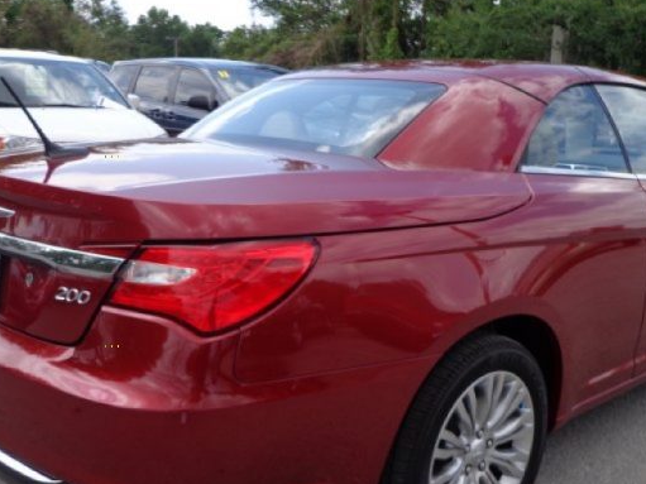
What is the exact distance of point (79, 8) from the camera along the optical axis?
5055 cm

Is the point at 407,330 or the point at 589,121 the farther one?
the point at 589,121

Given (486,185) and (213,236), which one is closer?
(213,236)

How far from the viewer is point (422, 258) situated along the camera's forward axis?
2.33 m

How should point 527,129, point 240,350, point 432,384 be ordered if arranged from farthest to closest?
point 527,129 > point 432,384 > point 240,350

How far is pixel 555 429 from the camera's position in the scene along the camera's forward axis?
306cm

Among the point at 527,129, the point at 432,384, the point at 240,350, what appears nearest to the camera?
the point at 240,350

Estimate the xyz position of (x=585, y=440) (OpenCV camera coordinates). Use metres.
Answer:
(1.16, 0.87, 3.59)

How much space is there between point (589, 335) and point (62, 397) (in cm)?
186

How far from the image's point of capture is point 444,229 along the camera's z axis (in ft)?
7.95

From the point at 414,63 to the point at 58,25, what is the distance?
136 feet

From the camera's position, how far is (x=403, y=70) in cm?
340

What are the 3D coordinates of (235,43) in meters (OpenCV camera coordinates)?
(-4.74, -10.82, 46.37)

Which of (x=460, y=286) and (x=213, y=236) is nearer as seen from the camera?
(x=213, y=236)

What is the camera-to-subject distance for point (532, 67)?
3.32 m

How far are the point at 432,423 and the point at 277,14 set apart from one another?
1650 inches

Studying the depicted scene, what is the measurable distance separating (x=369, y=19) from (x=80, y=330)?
31763 mm

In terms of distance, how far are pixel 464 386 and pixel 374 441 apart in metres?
0.36

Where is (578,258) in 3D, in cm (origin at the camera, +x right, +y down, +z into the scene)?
(88, 6, 285)

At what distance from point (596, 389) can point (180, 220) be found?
1.90 metres

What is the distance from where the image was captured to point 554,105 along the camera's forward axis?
10.2ft

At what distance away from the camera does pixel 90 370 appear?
6.83 feet

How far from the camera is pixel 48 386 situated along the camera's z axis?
2.12 metres
